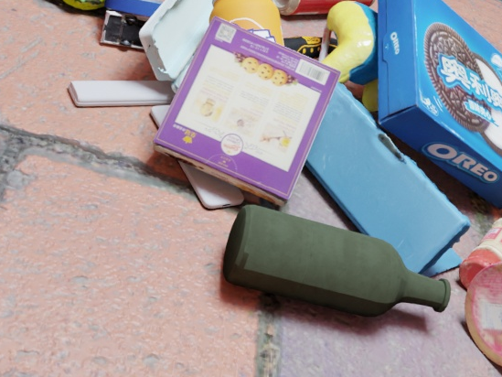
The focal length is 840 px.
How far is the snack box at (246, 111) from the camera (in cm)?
84.0
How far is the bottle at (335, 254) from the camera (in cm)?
75.8
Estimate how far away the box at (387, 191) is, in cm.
90.6
